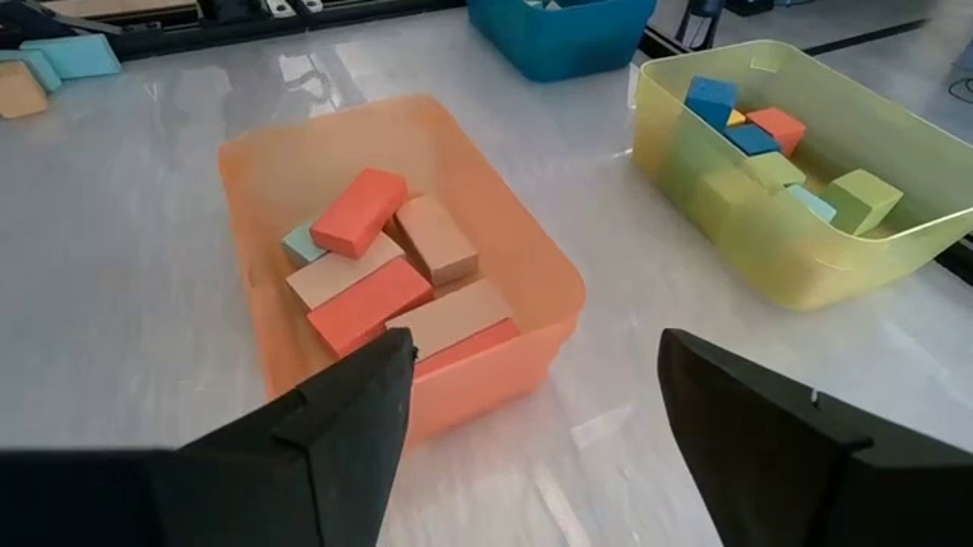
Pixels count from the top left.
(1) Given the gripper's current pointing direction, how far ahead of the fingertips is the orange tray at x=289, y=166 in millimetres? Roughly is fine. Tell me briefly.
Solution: 192 mm along the approach axis.
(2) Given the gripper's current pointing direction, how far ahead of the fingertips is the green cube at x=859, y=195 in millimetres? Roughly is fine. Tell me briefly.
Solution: 202 mm along the approach axis.
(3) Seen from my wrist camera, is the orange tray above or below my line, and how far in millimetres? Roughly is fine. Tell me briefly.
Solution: 14 mm up in the wrist view.
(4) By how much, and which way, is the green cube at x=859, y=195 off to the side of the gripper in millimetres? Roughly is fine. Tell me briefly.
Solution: It's 218 mm to the right.
